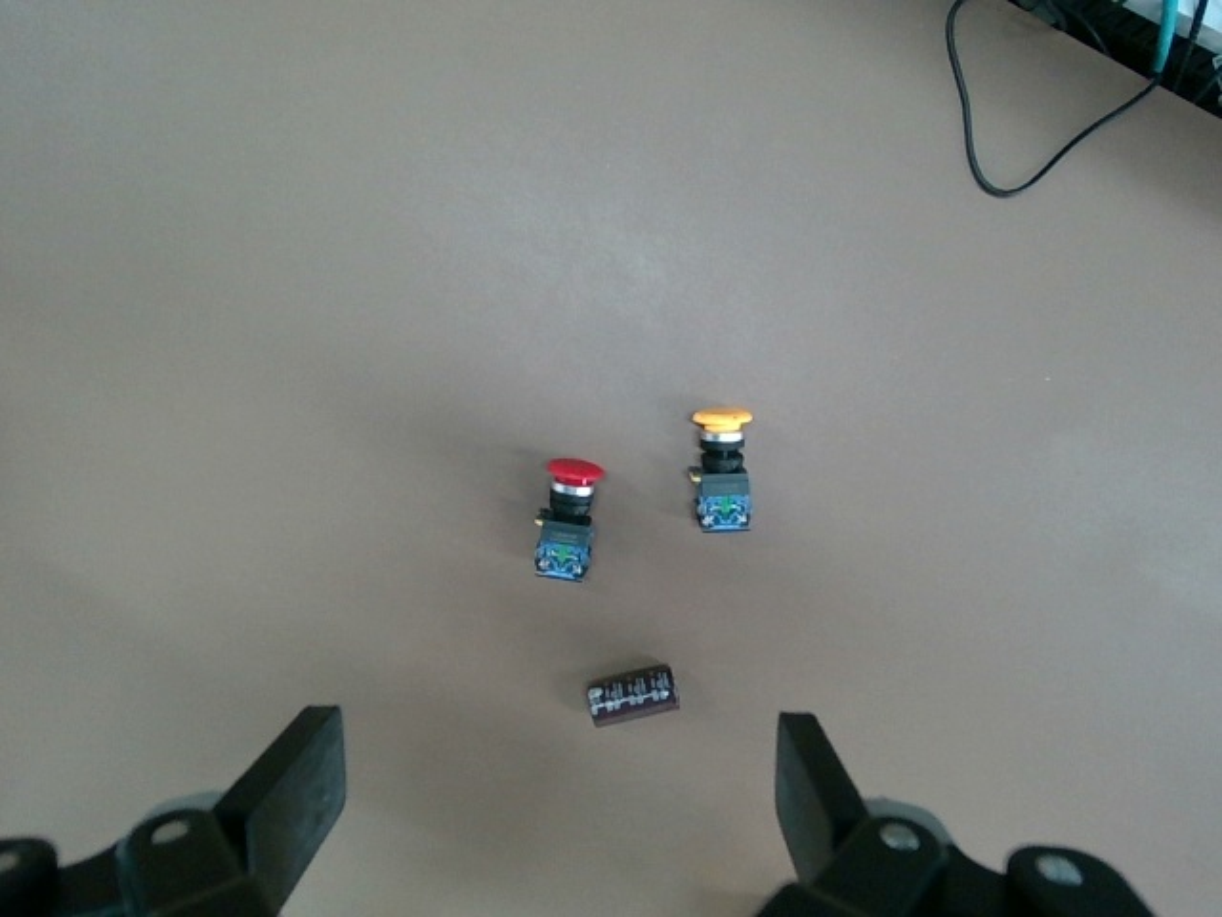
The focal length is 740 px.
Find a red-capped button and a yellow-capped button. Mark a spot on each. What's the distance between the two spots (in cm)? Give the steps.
Red-capped button: pixel (575, 472), depth ≈ 48.9 cm
Yellow-capped button: pixel (715, 419), depth ≈ 48.5 cm
Gap in the image plane ≈ 9.8 cm
Depth gap = 48.9 - 48.5 = 0.4 cm
Total distance = sqrt(gap in the image plane^2 + depth gap^2) = sqrt(9.8^2 + 0.4^2) = 9.8 cm
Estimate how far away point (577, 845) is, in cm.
55.5
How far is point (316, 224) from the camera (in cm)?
49.3
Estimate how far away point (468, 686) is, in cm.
53.8
